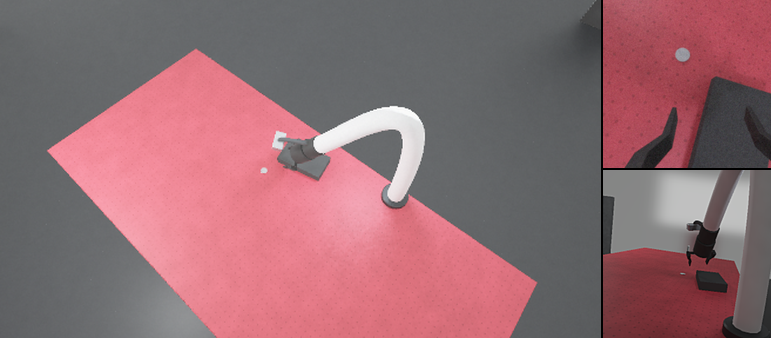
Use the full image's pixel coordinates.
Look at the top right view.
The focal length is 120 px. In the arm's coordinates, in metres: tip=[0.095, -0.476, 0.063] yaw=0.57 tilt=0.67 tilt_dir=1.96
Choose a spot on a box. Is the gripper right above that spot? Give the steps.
Box: pixel (730, 135)
Where the gripper would land, going straight down: (701, 108)
Gap right in the picture ≈ 0.031 m
Gap up in the picture ≈ -0.032 m
Picture right, in the arm's axes = (cos(yaw), sin(yaw)) = (cos(0.57), sin(0.57)) = (0.842, 0.540)
Picture up, in the arm's axes = (-sin(yaw), cos(yaw)) = (-0.540, 0.842)
Move = gap right · picture right + gap up · picture up = 0.031 · (0.842, 0.540) + (-0.032) · (-0.540, 0.842) = (0.043, -0.010) m
New position = tip + move = (0.095, -0.476) + (0.043, -0.010) = (0.138, -0.486) m
Length of the move = √(0.043² + (-0.010)²) = 0.044 m
Lined up (within 0.02 m)? 0.044 ≥ 0.02, so no
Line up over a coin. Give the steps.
Coin: pixel (682, 55)
Where the gripper would land, going straight down: (701, 108)
Gap right in the picture ≈ -0.030 m
Gap up in the picture ≈ 0.082 m
Picture right, in the arm's axes = (cos(yaw), sin(yaw)) = (cos(0.57), sin(0.57)) = (0.842, 0.540)
Picture up, in the arm's axes = (-sin(yaw), cos(yaw)) = (-0.540, 0.842)
Move = gap right · picture right + gap up · picture up = -0.030 · (0.842, 0.540) + 0.082 · (-0.540, 0.842) = (-0.070, 0.053) m
New position = tip + move = (0.095, -0.476) + (-0.070, 0.053) = (0.025, -0.423) m
Length of the move = √((-0.070)² + 0.053²) = 0.088 m
Already lined up (within 0.02 m)? 0.088 ≥ 0.02, so no
